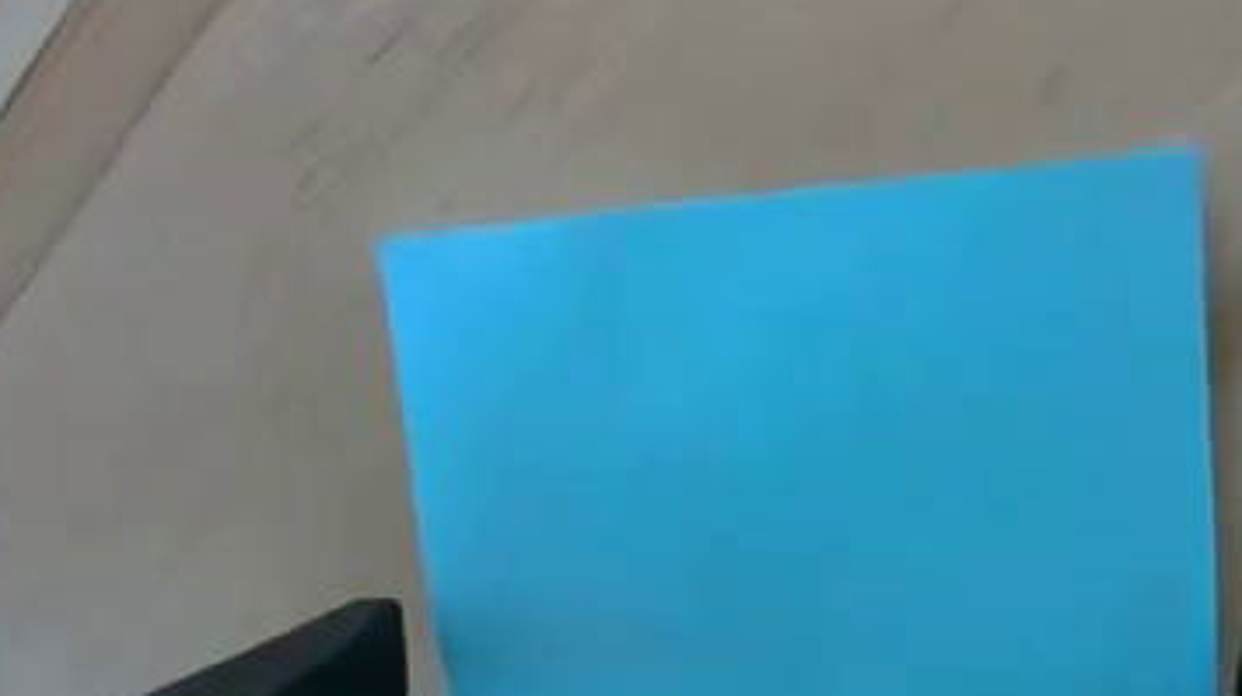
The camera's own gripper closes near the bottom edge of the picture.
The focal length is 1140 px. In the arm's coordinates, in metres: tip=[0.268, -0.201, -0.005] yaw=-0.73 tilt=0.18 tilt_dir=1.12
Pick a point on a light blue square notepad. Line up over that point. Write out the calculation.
Light blue square notepad: pixel (802, 417)
Spot straight below the gripper: (852, 664)
Gap right in the image ≈ -0.005 m
Gap up in the image ≈ 0.025 m
Image right, in the arm's axes = (cos(yaw), sin(yaw)) = (cos(-0.73), sin(-0.73)) = (0.745, -0.667)
Image up, in the arm's axes = (-sin(yaw), cos(yaw)) = (0.667, 0.745)
Move = gap right × image right + gap up × image up = -0.005 × (0.745, -0.667) + 0.025 × (0.667, 0.745) = (0.013, 0.022) m
New position = tip + move = (0.268, -0.201) + (0.013, 0.022) = (0.281, -0.179) m
Length of the move = √(0.013² + 0.022²) = 0.026 m
Already lined up (within 0.02 m)? 0.026 ≥ 0.02, so no
